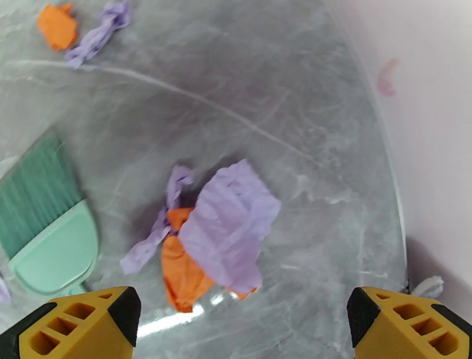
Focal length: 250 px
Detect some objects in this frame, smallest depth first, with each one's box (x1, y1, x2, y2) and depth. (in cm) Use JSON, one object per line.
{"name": "crumpled purple paper", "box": [65, 0, 130, 68], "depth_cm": 14.8}
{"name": "crumpled purple paper", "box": [120, 166, 194, 275], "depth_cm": 16.6}
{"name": "crumpled orange paper", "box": [161, 208, 215, 312], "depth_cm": 16.9}
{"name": "crumpled purple paper", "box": [179, 159, 281, 293], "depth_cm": 18.0}

